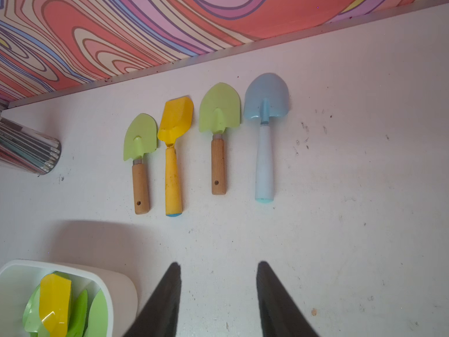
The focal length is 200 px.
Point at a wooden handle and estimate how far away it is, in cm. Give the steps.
Location: (138, 168)
Endpoints: (138, 163), (142, 213)
Apparent size = √((142 - 138)² + (213 - 163)²) = 50 px
True size ≈ 8.0 cm
Depth = focal length × true size / apparent size = 200 × 8.0 / 50 = 32.0 cm
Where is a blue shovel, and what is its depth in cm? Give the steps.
Location: (266, 97)
Endpoints: (257, 200), (269, 73)
Apparent size = √((269 - 257)² + (200 - 73)²) = 128 px
True size ≈ 19.9 cm
Depth = focal length × true size / apparent size = 200 × 19.9 / 128 = 31.1 cm
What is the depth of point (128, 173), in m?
0.372
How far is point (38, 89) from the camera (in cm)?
54.2
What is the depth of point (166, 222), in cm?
32.2
